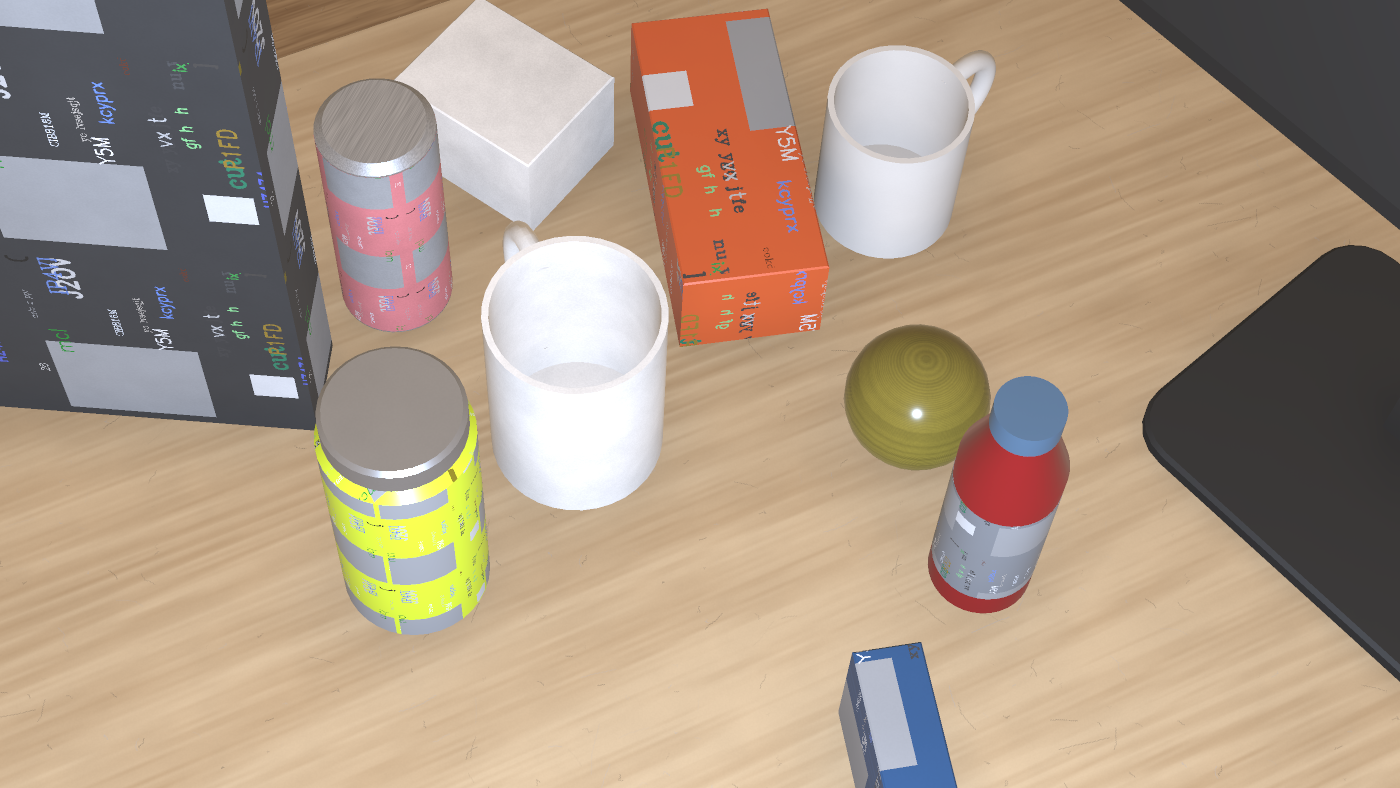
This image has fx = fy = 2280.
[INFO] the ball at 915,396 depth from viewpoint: 1.007 m
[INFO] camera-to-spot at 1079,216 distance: 1.136 m
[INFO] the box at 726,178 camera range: 1.072 m
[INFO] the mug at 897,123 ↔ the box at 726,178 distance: 0.110 m
